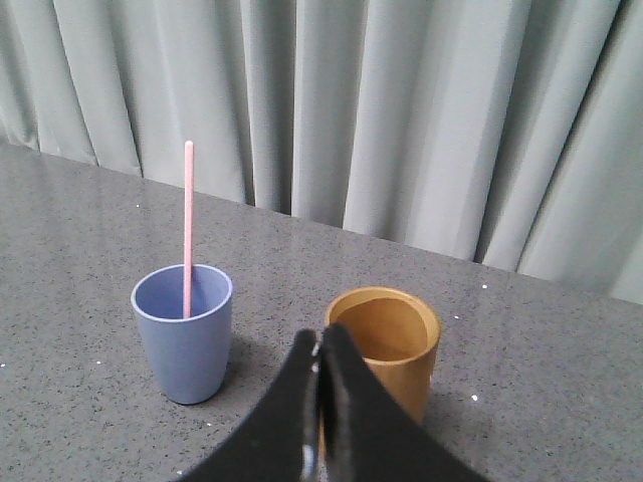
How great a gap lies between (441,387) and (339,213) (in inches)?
13.84

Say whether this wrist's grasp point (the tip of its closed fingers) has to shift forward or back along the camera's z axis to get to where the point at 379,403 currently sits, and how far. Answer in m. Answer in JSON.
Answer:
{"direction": "back", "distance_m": 0.036}

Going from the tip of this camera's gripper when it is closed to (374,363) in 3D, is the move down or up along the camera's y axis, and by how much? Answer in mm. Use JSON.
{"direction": "down", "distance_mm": 51}

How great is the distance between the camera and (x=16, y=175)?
821mm

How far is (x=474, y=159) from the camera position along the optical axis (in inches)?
23.30

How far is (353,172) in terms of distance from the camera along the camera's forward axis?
0.680 m

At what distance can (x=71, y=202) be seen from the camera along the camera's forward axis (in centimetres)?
75.0

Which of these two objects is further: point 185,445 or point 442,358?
point 442,358

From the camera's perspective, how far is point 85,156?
868 mm

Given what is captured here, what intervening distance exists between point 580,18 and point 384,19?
0.661 feet

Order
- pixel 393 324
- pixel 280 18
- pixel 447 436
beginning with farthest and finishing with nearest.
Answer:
1. pixel 280 18
2. pixel 447 436
3. pixel 393 324

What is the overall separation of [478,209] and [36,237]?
579mm

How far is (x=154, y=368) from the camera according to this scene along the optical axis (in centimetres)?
41.6

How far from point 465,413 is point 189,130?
54.4cm

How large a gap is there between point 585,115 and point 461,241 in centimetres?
20.5

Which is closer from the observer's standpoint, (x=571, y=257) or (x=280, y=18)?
(x=571, y=257)

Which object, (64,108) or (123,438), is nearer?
(123,438)

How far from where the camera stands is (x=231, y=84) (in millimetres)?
710

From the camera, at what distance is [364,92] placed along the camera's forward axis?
2.031 ft

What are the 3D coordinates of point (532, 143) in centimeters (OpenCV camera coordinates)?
(24.2, -9.7, 56.1)

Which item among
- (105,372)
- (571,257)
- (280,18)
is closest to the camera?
(105,372)

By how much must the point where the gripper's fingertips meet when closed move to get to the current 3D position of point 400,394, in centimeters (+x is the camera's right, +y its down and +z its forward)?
(5.0, 7.4, 20.2)

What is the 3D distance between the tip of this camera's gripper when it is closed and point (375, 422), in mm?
43

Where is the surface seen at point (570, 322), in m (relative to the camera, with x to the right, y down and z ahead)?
(0.280, 0.104, 0.555)

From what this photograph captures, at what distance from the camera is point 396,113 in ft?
2.075

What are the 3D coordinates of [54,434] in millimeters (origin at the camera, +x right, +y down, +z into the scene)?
(-212, 165, 402)

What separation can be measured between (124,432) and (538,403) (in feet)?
1.183
